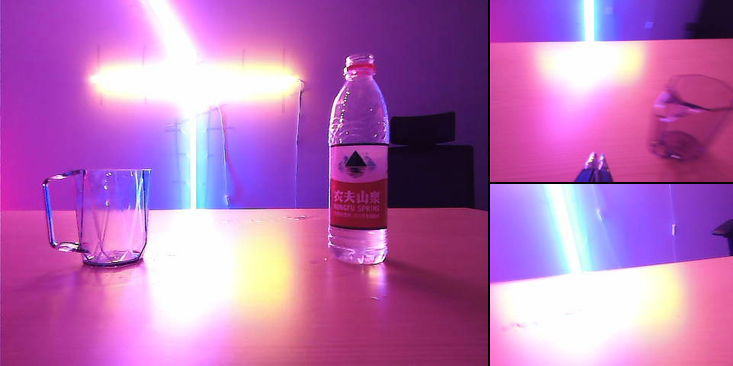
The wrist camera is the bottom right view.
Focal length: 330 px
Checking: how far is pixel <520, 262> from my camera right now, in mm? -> About 2092 millimetres from the camera.
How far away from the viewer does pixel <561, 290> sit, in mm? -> I'd estimate 707 millimetres.
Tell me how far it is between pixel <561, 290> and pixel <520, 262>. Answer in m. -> I'd say 1.458 metres.
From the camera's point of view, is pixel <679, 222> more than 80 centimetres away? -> Yes.
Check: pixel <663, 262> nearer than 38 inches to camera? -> No.
